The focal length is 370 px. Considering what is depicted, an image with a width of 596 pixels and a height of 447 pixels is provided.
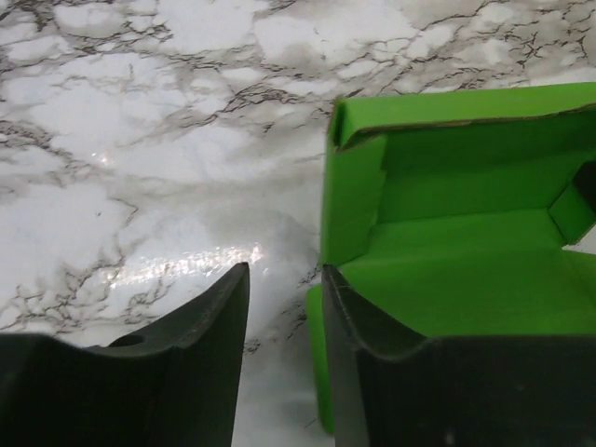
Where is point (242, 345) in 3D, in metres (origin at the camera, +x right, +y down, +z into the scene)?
(-0.021, 0.042, 0.130)

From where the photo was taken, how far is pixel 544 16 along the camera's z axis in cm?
22.2

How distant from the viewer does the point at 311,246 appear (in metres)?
0.193

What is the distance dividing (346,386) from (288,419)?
12.3 centimetres

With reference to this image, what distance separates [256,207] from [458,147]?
102 mm

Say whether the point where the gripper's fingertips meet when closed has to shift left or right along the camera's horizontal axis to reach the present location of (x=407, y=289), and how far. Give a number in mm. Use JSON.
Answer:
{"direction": "right", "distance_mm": 56}

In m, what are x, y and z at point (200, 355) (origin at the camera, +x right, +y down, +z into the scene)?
(-0.021, 0.027, 0.077)

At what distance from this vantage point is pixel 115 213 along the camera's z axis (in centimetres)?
19.2

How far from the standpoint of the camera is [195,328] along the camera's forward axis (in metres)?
0.083

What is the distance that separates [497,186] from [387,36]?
0.366 ft

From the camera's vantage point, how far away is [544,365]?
0.104ft

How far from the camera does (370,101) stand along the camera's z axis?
0.125m

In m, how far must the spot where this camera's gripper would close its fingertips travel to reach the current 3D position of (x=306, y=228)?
0.050

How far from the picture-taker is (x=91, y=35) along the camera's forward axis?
0.208m

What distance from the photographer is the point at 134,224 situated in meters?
0.191

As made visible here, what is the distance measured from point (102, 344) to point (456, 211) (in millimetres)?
191

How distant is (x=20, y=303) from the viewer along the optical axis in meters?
0.182

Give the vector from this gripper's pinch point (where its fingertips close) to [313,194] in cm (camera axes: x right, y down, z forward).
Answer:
(1.3, -3.7, 4.9)

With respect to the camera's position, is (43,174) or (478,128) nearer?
(478,128)

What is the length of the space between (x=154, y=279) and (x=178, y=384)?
134 mm

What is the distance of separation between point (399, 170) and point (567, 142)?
7.3 cm

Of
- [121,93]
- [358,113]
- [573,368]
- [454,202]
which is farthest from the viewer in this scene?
[121,93]

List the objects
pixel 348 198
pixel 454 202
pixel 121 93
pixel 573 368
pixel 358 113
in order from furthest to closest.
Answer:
pixel 121 93, pixel 454 202, pixel 348 198, pixel 358 113, pixel 573 368

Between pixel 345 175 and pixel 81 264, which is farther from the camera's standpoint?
pixel 81 264

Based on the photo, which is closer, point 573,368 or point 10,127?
point 573,368

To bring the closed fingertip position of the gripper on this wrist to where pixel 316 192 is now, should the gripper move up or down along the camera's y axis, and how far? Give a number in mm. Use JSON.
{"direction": "up", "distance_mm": 38}

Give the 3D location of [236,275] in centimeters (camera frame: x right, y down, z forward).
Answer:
(-2.3, 1.7, 12.9)
